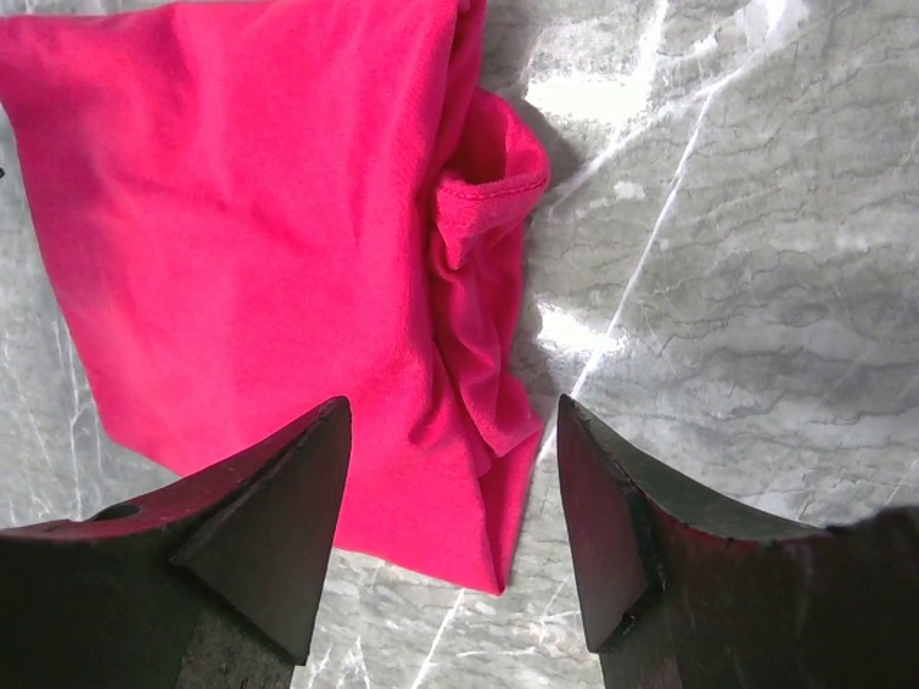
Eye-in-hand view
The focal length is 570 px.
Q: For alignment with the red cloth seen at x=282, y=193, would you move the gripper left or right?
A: Left.
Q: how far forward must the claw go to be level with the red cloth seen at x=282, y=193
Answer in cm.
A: 8.0 centimetres.
